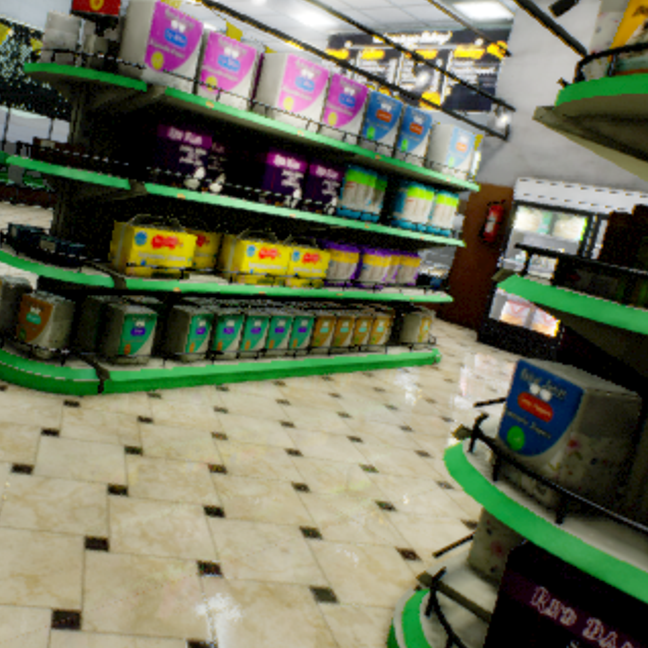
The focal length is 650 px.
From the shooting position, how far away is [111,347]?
13.4ft

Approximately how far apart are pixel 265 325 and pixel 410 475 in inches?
65.0

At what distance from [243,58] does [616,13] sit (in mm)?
2693

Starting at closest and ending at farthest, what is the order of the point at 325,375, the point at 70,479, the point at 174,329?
the point at 70,479
the point at 174,329
the point at 325,375

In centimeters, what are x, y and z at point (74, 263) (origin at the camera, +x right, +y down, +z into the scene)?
(-155, -37, 379)

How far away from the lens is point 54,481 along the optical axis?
280cm

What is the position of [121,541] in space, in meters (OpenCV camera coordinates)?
(-0.81, 0.84, 2.54)

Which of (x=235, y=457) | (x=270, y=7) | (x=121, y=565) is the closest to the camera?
(x=121, y=565)

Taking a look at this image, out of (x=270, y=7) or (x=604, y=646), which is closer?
(x=604, y=646)

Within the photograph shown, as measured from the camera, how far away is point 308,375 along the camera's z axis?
222 inches

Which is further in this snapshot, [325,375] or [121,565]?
[325,375]

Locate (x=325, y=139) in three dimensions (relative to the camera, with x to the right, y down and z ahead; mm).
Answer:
(-20, -1399, 4864)

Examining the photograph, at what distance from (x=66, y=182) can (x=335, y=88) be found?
7.12 feet

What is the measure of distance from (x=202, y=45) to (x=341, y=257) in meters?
2.22

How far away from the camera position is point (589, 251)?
28.8 ft

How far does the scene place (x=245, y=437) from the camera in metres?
3.94

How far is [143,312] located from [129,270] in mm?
338

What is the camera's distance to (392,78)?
41.7 ft

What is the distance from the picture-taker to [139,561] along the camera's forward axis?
2.46 metres

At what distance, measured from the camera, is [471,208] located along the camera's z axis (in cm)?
1059

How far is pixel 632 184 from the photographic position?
9.34 m

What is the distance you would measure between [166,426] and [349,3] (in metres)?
10.0

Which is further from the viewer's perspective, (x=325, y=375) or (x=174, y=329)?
(x=325, y=375)
